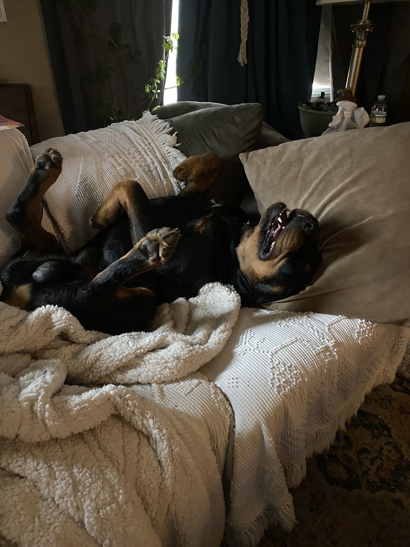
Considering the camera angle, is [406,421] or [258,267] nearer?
[258,267]

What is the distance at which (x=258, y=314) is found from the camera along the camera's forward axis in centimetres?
133

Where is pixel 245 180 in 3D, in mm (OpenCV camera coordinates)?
(183, -420, 1759)

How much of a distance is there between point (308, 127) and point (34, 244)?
1.76m

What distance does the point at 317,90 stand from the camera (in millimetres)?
3432

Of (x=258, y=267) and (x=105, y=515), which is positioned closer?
(x=105, y=515)

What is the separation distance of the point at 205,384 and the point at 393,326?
0.67m

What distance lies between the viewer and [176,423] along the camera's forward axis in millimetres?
948

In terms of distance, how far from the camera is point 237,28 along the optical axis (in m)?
2.76

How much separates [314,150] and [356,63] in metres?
1.32

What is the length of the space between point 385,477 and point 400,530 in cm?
18

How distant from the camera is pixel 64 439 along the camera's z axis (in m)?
0.87

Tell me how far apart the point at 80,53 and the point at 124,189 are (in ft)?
5.91

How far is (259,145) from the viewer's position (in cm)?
176

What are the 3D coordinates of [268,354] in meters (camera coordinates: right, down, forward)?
(0.18, 0.23, 1.12)

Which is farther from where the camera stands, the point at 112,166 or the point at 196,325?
the point at 112,166

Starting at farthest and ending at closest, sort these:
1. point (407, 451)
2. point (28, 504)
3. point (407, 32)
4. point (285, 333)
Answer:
point (407, 32) → point (407, 451) → point (285, 333) → point (28, 504)

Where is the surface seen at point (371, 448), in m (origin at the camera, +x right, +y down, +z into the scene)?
(0.63, 0.67, 1.49)

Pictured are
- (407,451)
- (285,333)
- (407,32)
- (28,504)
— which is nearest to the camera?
(28,504)

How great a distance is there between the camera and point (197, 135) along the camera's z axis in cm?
170

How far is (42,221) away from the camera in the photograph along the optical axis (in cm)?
147

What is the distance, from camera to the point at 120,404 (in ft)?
3.03

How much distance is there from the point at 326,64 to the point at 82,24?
192 centimetres
